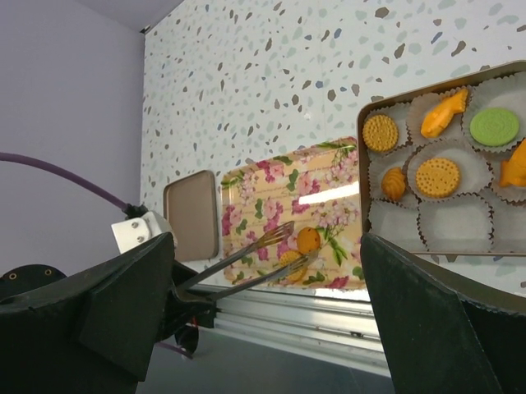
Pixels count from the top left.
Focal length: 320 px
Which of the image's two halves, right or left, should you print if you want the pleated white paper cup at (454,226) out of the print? Left.
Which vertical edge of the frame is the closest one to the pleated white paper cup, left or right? Right.
